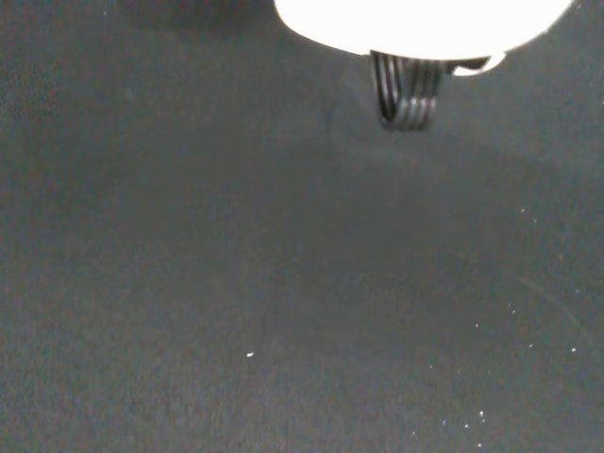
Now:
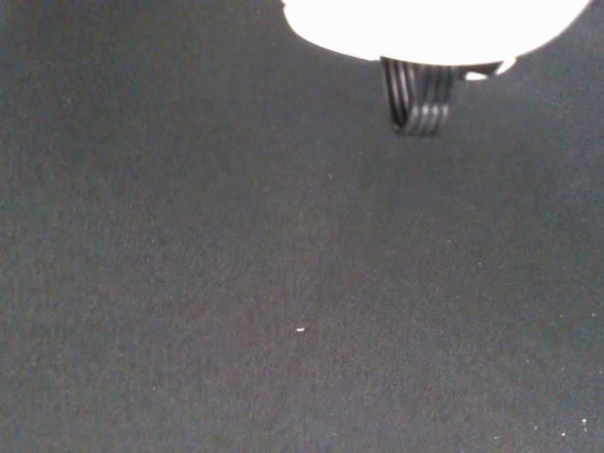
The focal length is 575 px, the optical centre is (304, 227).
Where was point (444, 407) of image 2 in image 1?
[370, 410]
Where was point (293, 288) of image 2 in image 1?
[242, 320]
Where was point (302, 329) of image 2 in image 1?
[251, 354]
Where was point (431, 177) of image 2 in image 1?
[344, 226]
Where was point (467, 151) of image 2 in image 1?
[370, 205]
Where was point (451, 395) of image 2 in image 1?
[374, 400]
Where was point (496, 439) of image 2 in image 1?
[413, 434]
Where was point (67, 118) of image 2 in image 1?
[56, 196]
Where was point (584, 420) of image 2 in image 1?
[481, 413]
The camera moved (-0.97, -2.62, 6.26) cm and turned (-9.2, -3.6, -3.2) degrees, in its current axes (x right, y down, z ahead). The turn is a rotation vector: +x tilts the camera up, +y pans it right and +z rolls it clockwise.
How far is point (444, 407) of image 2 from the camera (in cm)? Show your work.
Match in image 1: (370, 410)
Lens distortion: small
Corrected for the turn = (370, 410) rotated by (9.2, 3.6, 3.2) degrees = (396, 318)
Disparity in y = 318 − 407 = -89 px
Pixels from centre = 318 − 227 = 91 px
Depth = (focal length × move down − pixels from centre × move ahead) ÷ disparity = (575 × (-2.62) − 91 × 6.26) ÷ (-89) = (-1506.5 − 569.66) ÷ (-89) = -2076.16 ÷ (-89) = 23.3 cm
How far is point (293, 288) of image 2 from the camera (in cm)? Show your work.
Match in image 1: (242, 320)
Lens distortion: small
Corrected for the turn = (242, 320) rotated by (9.2, 3.6, 3.2) degrees = (277, 224)
Disparity in y = 224 − 288 = -64 px
Pixels from centre = 224 − 227 = -3 px
Depth = (focal length × move down − pixels from centre × move ahead) ÷ disparity = (575 × (-2.62) − (-3) × 6.26) ÷ (-64) = (-1506.5 − (-18.78)) ÷ (-64) = -1487.72 ÷ (-64) = 23.2 cm
